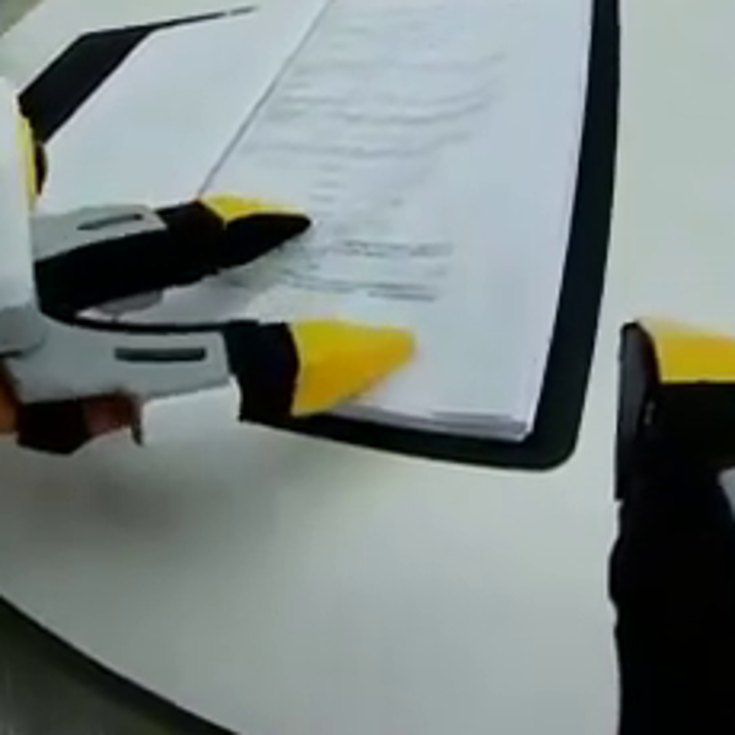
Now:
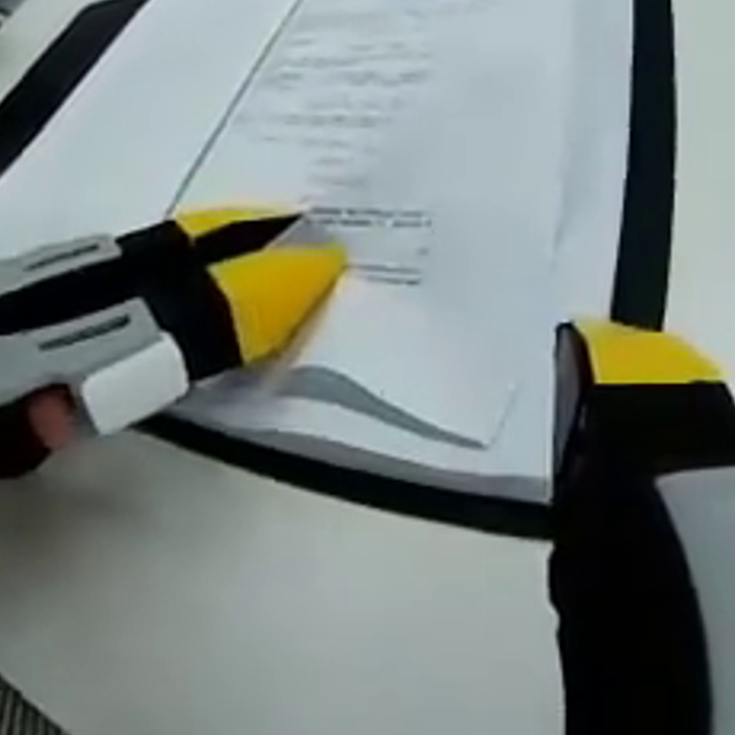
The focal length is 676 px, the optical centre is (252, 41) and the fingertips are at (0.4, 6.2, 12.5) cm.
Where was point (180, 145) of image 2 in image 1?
[191, 165]
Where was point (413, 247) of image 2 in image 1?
[402, 269]
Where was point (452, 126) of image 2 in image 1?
[432, 165]
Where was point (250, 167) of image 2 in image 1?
[259, 183]
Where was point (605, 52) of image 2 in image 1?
[561, 117]
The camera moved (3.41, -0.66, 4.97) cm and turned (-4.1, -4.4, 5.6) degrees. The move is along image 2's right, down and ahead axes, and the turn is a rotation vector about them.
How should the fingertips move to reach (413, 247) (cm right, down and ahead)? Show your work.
Match in image 1: (402, 269)
Lens distortion: noticeable, but triangulation still works here
Without the rotation = (402, 269) rotated by (4.1, 4.4, -5.6) degrees = (473, 202)
Parallax in x = 473 - 413 = 60 px
Pixels from centre = 473 - 252 = 221 px
Depth = (focal length × move right - pixels from centre × move ahead) / parallax = (676 × 3.41 - 221 × 4.97) / 60 = (2305.16 - 1098.37) / 60 = 1206.79 / 60 = 20.1 cm
Right of the camera ≈ 5.1 cm
Down from the camera ≈ 6.5 cm
Offset = (right, down, depth) - fingertips = (5.1, 6.5, 20.1) - (0.4, 6.2, 12.5) = (4.7, 0.3, 7.6) cm
Would the fingertips close on that exact spot? no
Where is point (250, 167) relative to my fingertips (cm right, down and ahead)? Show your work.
Match in image 1: (259, 183)
Lens distortion: small
Without the rotation = (259, 183) rotated by (4.1, 4.4, -5.6) degrees = (322, 130)
Parallax in x = 322 - 250 = 72 px
Pixels from centre = 322 - 252 = 70 px
Depth = (focal length × move right - pixels from centre × move ahead) / parallax = (676 × 3.41 - 70 × 4.97) / 72 = (2305.16 - 347.9) / 72 = 1957.26 / 72 = 27.2 cm
Right of the camera = (x - centre x) × depth / focal length = (250 - 252) × 27.2 / 676 = -0.1 cm
Down from the camera = (y - centre y) × depth / focal length = (167 - 41) × 27.2 / 676 = 5.1 cm
Offset = (right, down, depth) - fingertips = (-0.1, 5.1, 27.2) - (0.4, 6.2, 12.5) = (-0.5, -1.1, 14.7) cm
Would the fingertips close on that exact spot? no
